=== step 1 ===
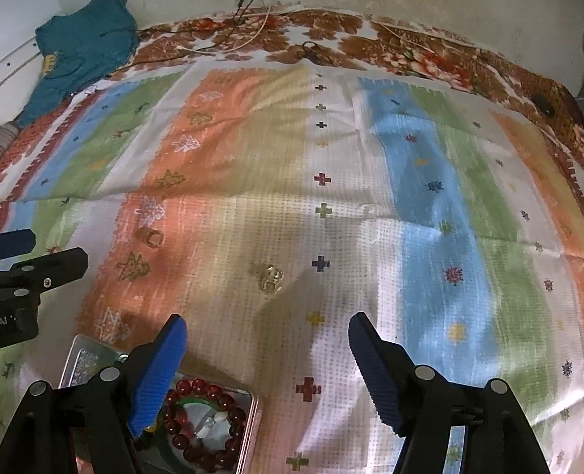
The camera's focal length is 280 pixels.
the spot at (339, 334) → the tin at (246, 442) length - 11.3 centimetres
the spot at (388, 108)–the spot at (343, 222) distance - 28.2 centimetres
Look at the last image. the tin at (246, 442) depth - 13.9 centimetres
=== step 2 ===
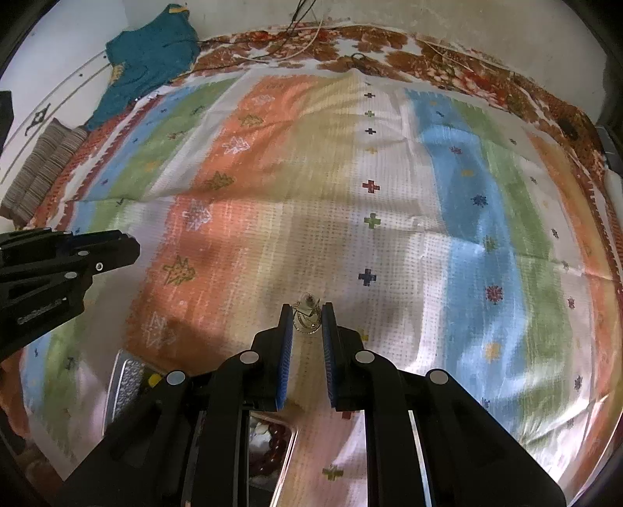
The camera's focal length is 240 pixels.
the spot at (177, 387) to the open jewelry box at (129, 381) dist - 14.1 centimetres
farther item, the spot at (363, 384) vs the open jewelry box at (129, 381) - the open jewelry box at (129, 381)
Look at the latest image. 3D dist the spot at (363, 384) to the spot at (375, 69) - 63.7 centimetres
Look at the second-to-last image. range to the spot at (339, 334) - 21.5 centimetres
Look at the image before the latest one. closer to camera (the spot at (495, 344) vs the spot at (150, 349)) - the spot at (150, 349)
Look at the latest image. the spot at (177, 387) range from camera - 5.9 centimetres
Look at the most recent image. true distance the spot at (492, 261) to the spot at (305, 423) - 24.4 centimetres
